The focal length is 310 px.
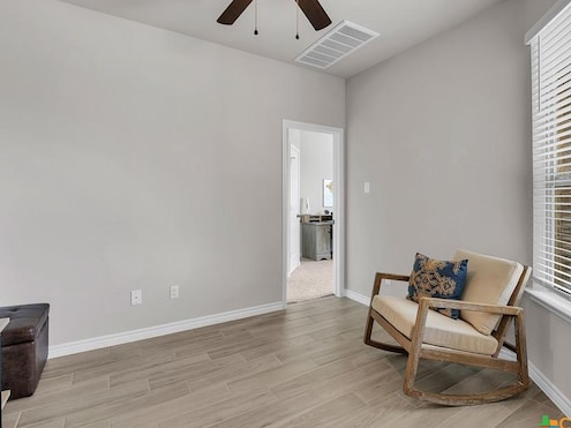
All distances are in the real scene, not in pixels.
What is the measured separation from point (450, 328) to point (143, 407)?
193cm

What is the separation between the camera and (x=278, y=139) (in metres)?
3.40

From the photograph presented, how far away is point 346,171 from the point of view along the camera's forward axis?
157 inches

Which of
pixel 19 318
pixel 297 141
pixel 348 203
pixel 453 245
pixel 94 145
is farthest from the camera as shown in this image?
pixel 297 141

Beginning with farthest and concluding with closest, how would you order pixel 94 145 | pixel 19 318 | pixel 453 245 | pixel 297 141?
1. pixel 297 141
2. pixel 453 245
3. pixel 94 145
4. pixel 19 318

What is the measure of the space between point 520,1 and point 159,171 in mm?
3127

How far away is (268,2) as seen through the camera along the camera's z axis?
92.7 inches

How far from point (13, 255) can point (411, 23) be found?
3.74 meters

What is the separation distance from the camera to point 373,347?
2.63 m

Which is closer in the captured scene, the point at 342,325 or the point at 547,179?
the point at 547,179

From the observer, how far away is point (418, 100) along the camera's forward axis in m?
3.11

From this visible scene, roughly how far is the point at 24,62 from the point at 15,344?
1.99 m

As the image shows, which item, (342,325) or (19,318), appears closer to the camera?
(19,318)

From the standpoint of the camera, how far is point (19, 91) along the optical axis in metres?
2.15

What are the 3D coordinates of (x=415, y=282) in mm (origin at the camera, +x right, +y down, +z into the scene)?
(993, 516, 2454)

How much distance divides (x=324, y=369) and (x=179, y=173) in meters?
2.05

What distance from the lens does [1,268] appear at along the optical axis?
7.05 ft

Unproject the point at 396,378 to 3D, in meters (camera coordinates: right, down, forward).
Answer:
(0.74, 1.11, 2.18)

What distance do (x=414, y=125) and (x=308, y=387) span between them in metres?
2.57

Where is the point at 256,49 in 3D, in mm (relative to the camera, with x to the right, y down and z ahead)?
(-305, -1706, 3092)

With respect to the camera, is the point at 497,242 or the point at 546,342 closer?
the point at 546,342

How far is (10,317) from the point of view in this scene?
6.38 ft

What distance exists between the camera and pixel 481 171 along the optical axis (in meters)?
2.63
